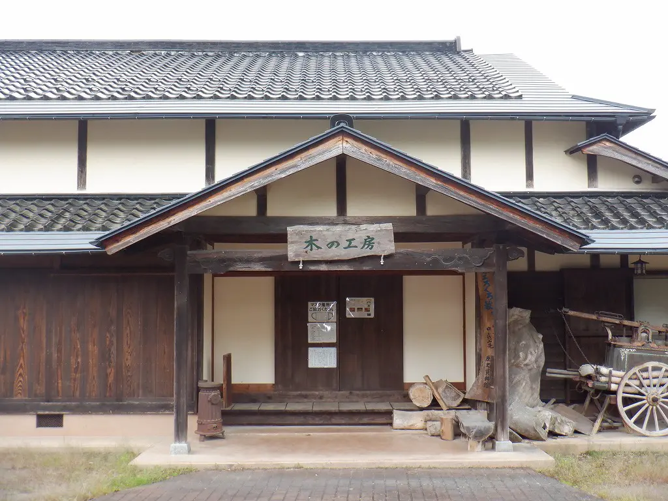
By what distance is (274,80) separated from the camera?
11602 mm

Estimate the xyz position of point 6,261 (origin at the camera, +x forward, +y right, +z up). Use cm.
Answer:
(863, -511, -18)

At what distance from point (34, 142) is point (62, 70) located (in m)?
3.73

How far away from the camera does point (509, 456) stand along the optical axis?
23.2 ft

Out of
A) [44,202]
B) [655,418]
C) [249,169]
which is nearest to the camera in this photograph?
[249,169]

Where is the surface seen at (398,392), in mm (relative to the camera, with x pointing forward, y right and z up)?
(9266, 1089, -2380)

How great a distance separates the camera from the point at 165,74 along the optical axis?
12.2 meters

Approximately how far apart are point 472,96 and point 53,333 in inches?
320

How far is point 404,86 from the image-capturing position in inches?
432

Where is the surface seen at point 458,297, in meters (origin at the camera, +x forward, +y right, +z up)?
(9.47, 2.14, -0.80)

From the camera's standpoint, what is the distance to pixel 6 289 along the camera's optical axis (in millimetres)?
8648

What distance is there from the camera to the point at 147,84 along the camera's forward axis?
11211 millimetres

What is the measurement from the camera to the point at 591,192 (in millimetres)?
9750

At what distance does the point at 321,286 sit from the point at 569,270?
13.7 feet

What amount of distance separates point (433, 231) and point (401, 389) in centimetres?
328

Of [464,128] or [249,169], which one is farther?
[464,128]

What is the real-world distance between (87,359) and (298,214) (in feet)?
13.7

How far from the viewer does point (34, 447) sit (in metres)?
8.16

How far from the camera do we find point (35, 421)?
860cm

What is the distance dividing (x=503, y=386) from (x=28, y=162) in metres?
8.66

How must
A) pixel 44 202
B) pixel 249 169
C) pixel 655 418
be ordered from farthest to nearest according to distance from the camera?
1. pixel 44 202
2. pixel 655 418
3. pixel 249 169

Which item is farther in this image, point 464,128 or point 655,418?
point 464,128

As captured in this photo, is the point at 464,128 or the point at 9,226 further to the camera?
the point at 464,128
